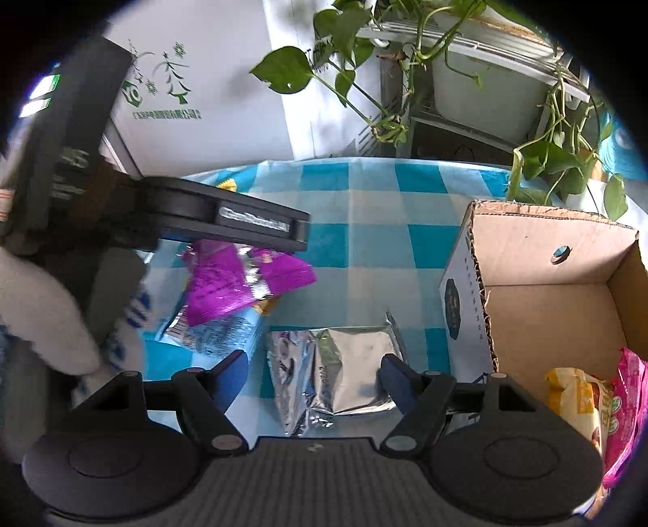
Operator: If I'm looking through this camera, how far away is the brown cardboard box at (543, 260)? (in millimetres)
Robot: Approx. 175mm.
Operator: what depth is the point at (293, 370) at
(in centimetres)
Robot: Approx. 17.4cm.
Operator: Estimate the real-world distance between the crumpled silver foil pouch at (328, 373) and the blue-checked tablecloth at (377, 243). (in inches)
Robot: Approx. 5.3in.
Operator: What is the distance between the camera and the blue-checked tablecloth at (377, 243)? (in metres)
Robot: Approx. 0.259m.
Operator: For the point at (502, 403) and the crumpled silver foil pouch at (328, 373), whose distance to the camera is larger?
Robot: The crumpled silver foil pouch at (328, 373).
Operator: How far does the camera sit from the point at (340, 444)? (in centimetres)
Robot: Approx. 5.6cm.
